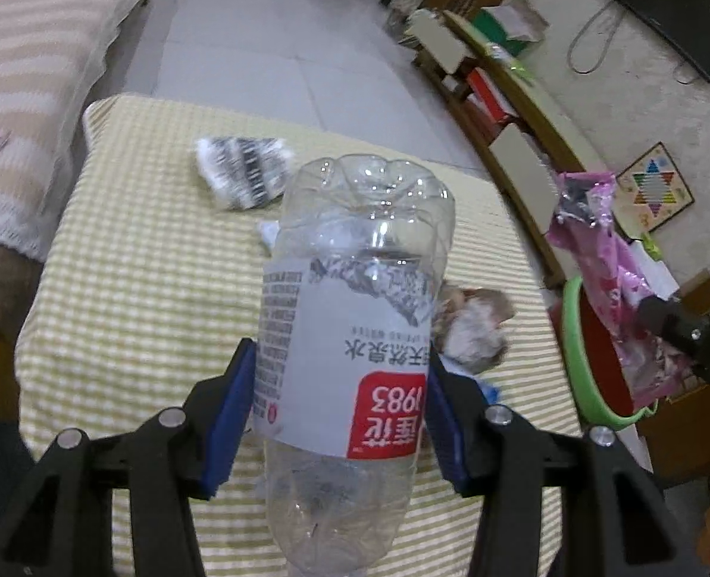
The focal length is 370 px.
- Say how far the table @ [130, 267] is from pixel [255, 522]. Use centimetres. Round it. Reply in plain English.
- It's about 20 cm.
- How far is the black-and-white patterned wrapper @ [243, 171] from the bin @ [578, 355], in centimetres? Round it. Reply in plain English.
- Roughly 42 cm.
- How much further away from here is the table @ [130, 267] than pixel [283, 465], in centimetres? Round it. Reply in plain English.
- Around 14 cm deeper.
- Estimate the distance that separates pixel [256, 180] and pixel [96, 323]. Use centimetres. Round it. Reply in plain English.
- Straight line: 18 cm.
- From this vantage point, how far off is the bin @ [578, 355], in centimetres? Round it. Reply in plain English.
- About 39 cm.
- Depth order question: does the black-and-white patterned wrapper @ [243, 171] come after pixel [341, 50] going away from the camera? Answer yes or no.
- No
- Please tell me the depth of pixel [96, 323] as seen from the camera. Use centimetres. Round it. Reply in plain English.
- Roughly 21 cm from the viewpoint.
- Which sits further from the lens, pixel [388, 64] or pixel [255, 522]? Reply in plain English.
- Pixel [388, 64], I'd say.
